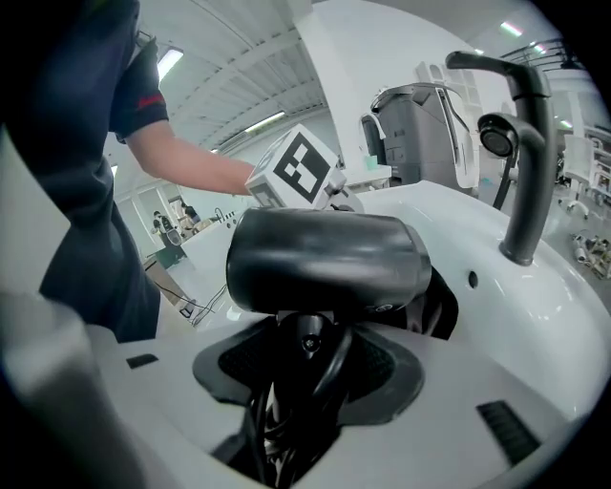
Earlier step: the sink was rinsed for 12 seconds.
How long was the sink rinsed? The sink was rinsed for 12 seconds.
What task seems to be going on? A person seems to be working at a white sink with a device that has a marker cube on it.
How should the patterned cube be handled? Gently, without covering its printed pattern.
What's the distance from my viewpoint to the spot at [330, 258] in centimetres? No need to be exact. Digits only. 8
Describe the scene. A white sink with a black tap is seen through a wide-angle lens, with a black rounded object in the middle. A person in dark clothes reaches in from the left near a white cube with a black-and-white pattern. Behind them is a bright room with ceiling lights and assorted equipment.
